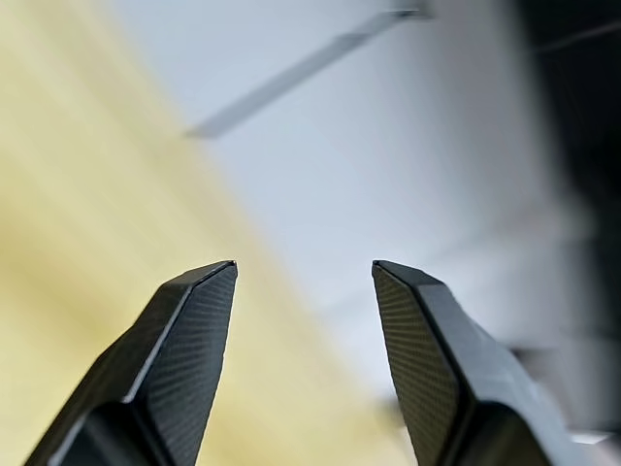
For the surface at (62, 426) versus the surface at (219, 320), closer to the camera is the surface at (62, 426).
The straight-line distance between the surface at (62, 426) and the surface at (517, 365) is 8.1 cm.
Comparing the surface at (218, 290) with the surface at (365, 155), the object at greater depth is the surface at (365, 155).
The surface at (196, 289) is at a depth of 7.2 cm.
